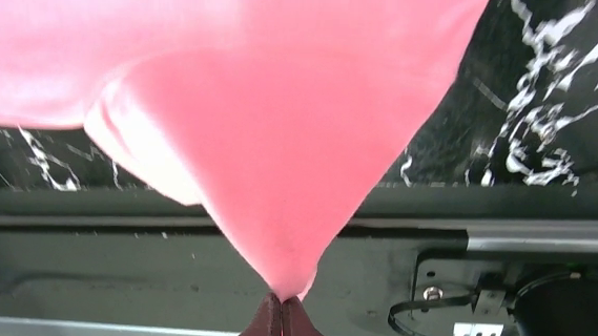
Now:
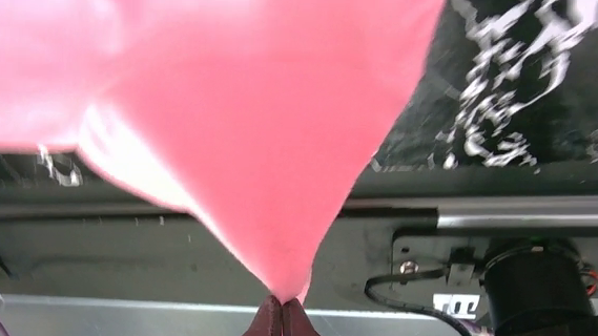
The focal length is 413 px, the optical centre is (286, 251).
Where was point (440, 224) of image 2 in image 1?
[470, 246]
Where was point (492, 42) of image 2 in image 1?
[545, 49]
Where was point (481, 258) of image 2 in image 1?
[512, 285]
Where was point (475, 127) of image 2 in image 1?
[517, 142]
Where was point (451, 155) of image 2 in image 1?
[488, 172]
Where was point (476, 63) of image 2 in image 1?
[528, 71]
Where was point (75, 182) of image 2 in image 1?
[71, 188]
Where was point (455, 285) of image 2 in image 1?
[482, 313]
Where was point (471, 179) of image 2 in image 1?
[503, 200]
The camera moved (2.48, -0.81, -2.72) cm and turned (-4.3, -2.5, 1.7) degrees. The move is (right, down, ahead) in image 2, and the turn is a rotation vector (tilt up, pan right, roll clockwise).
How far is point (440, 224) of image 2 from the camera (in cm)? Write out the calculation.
In image 1: (470, 246)
Lens distortion: small
With the camera's turn undone = (470, 246) rotated by (4.3, 2.5, -1.7) degrees = (492, 209)
Parallax in x = 492 - 440 = 52 px
Pixels from centre = 492 - 286 = 206 px
Depth = (focal length · move right - pixels from centre · move ahead) / parallax = (413 · 2.48 - 206 · (-2.72)) / 52 = (1024.24 - (-560.32)) / 52 = 1584.56 / 52 = 30.5 cm
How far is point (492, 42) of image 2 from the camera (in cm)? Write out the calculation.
In image 1: (545, 49)
Lens distortion: small
With the camera's turn undone = (545, 49) rotated by (4.3, 2.5, -1.7) degrees = (576, -6)
Parallax in x = 576 - 492 = 84 px
Pixels from centre = 576 - 286 = 290 px
Depth = (focal length · move right - pixels from centre · move ahead) / parallax = (413 · 2.48 - 290 · (-2.72)) / 84 = (1024.24 - (-788.8)) / 84 = 1813.04 / 84 = 21.6 cm
